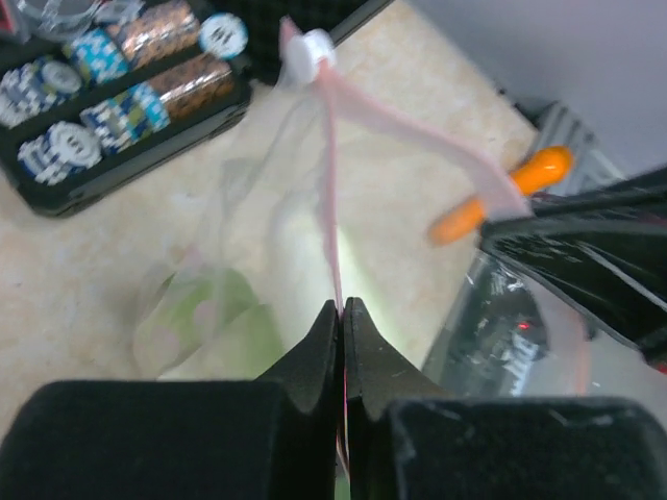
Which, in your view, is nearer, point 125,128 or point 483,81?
point 125,128

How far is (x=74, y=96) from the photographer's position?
0.360 meters

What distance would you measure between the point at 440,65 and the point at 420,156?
0.136 meters

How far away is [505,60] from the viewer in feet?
2.091

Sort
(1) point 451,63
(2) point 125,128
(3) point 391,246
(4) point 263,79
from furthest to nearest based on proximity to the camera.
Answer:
1. (1) point 451,63
2. (3) point 391,246
3. (4) point 263,79
4. (2) point 125,128

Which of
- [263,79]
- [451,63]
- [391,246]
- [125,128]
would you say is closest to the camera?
[125,128]

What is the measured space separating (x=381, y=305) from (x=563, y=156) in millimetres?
310

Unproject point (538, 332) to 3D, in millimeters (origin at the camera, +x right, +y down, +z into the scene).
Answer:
(257, 104, 555)

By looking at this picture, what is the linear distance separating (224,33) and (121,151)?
0.141 m

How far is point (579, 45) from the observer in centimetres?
56.3

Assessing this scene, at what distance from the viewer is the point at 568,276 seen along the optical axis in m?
0.180

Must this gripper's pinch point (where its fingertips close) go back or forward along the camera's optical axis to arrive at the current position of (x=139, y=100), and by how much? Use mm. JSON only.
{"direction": "forward", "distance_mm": 210}

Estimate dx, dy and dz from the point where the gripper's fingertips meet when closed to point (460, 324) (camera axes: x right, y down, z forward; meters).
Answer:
(0.144, 0.067, 0.371)

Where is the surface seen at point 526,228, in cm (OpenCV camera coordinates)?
(7.4, -0.8, 17.1)

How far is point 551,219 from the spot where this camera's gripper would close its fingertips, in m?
0.087

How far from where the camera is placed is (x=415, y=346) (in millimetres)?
497

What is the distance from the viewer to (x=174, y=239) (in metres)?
0.419

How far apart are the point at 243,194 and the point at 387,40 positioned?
10.87 inches

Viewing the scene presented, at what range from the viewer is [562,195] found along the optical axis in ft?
1.981

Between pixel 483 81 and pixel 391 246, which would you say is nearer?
pixel 391 246

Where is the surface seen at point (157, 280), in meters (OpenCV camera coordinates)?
(-0.157, 0.028, 0.408)

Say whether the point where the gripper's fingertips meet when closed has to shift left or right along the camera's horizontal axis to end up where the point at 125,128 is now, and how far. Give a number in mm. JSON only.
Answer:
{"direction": "left", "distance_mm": 167}

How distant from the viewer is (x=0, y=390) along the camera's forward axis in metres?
0.352

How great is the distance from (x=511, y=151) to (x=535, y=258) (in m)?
0.470

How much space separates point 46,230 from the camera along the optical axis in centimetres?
38.0

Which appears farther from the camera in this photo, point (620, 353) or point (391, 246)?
point (620, 353)

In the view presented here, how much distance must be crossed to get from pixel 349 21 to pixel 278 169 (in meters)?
0.154
